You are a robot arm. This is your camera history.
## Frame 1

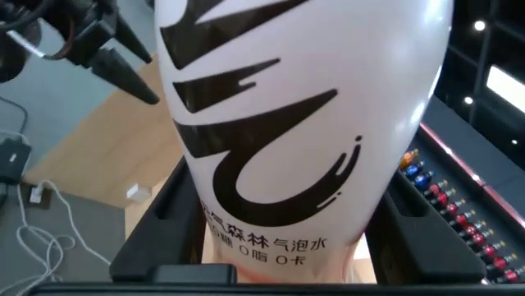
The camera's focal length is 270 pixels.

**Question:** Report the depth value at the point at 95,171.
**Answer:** Measured from the camera, the point at 95,171 is 1.24 metres away.

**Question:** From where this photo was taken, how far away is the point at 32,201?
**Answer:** Seen from the camera, the point at 32,201 lies at a depth of 1.14 metres.

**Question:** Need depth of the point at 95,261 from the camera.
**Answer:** Relative to the camera, the point at 95,261 sits at a depth of 1.19 metres.

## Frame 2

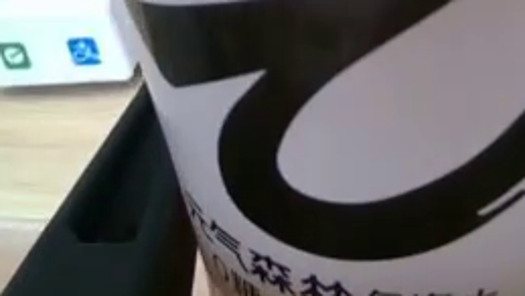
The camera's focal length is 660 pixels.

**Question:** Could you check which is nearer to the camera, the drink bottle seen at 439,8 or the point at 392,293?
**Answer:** The drink bottle seen at 439,8 and the point at 392,293 differ in depth, and the closer of them is the drink bottle seen at 439,8.

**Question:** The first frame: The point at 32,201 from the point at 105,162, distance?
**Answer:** Going straight from the point at 32,201 to the point at 105,162 covers 0.32 metres.

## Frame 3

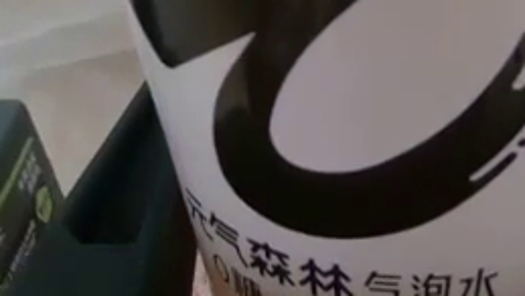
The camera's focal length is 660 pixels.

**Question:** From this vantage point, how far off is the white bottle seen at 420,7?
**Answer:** The white bottle seen at 420,7 appears at a camera distance of 0.06 metres.

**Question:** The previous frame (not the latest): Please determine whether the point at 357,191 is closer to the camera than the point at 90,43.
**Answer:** Yes

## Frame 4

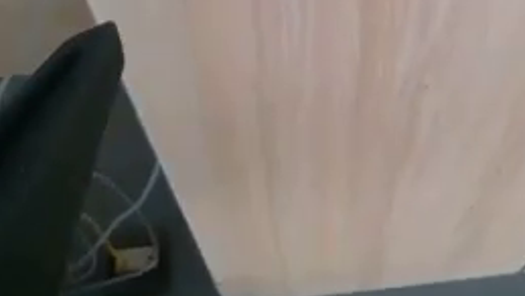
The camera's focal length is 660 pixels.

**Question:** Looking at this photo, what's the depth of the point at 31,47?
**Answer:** The estimated depth of the point at 31,47 from the camera is 1.33 metres.

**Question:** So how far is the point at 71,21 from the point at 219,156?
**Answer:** The actual distance between the point at 71,21 and the point at 219,156 is close to 0.77 metres.

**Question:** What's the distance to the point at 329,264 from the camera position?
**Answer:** From where the picture was taken, the point at 329,264 is about 1.00 metres away.

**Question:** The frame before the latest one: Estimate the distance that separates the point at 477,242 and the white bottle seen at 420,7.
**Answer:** The estimated distance from the white bottle seen at 420,7 to the point at 477,242 is 0.03 metres.

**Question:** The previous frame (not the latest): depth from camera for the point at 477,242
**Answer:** Relative to the camera, the point at 477,242 sits at a depth of 0.07 metres.

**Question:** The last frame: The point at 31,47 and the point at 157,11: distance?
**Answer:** The distance separating the point at 31,47 and the point at 157,11 is roughly 0.99 metres.

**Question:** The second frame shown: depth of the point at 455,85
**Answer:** The distance between the lens and the point at 455,85 is 0.06 metres.

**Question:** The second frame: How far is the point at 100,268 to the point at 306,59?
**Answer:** Straight-line distance, the point at 100,268 to the point at 306,59: 0.04 metres.

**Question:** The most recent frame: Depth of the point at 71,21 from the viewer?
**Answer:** Looking through the camera, the point at 71,21 is about 1.30 metres away.

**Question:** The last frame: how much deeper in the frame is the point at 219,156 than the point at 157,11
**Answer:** Relative to the camera, the point at 219,156 is deeper than the point at 157,11 by 0.23 metres.

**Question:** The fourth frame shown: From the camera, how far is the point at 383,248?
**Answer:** The camera depth at the point at 383,248 is 0.98 metres.

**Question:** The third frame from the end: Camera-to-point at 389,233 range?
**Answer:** The distance from the camera to the point at 389,233 is 0.07 metres.

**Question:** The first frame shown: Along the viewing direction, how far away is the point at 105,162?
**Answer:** The point at 105,162 is at a depth of 1.22 metres.

